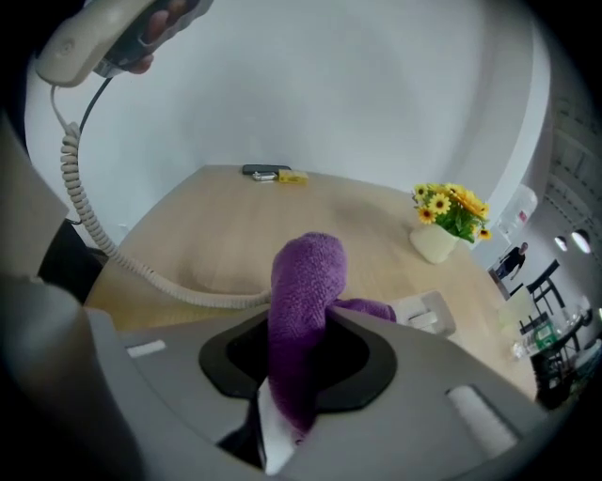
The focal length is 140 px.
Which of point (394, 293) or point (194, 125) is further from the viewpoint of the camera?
point (194, 125)

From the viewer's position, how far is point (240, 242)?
21.6 centimetres

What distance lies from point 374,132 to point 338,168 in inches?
8.28

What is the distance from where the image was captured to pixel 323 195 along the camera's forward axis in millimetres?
388

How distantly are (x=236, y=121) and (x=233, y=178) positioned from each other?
0.218 m

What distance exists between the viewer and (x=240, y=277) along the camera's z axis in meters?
0.173

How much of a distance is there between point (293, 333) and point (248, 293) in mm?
103

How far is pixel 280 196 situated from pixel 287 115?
321 mm

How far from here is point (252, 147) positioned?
449mm

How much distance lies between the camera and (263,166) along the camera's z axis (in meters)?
0.458

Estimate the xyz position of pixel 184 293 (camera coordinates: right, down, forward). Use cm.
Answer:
(-13.8, 6.5, 13.3)

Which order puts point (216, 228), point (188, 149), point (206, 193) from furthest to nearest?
point (188, 149), point (206, 193), point (216, 228)

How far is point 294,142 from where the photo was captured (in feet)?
1.503

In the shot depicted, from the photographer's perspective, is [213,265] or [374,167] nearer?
[213,265]

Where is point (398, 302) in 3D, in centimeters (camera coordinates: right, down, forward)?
(14.1, 9.4, 17.5)

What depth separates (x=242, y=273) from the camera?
0.178m

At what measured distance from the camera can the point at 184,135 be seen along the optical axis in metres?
0.366

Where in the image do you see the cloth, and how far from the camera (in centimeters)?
[307, 301], 8.3 centimeters
